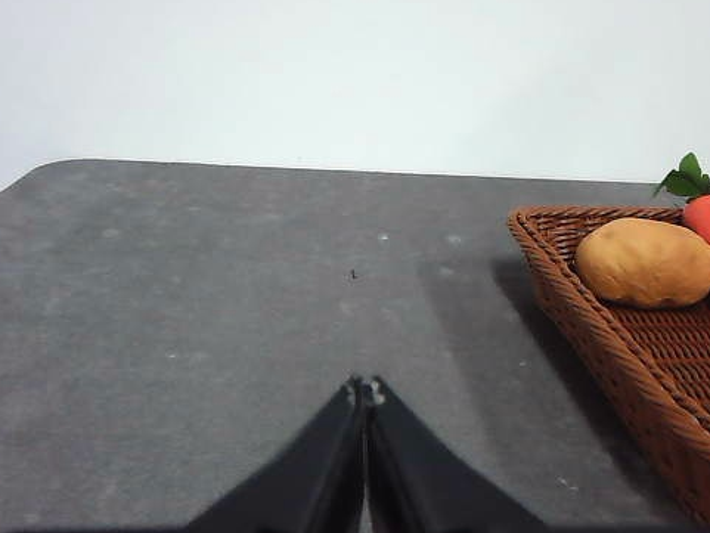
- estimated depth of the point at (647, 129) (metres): 0.770
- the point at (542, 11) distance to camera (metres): 0.710
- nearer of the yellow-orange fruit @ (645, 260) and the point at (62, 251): yellow-orange fruit @ (645, 260)
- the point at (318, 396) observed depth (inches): 14.8
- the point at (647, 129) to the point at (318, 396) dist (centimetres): 58.0
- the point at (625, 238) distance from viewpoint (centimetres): 45.2
